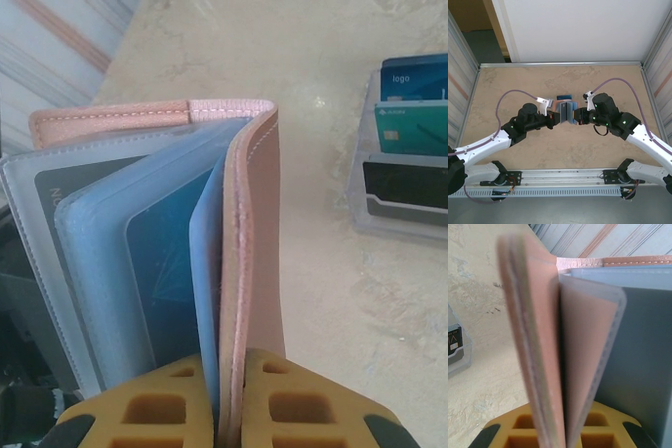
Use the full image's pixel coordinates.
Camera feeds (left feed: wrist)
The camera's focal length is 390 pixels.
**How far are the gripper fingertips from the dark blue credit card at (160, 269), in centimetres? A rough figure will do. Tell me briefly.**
The separation between the fingertips and the dark blue credit card at (160, 269) measures 3 centimetres.

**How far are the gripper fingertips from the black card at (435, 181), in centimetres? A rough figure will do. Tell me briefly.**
The separation between the fingertips and the black card at (435, 181) measures 24 centimetres.

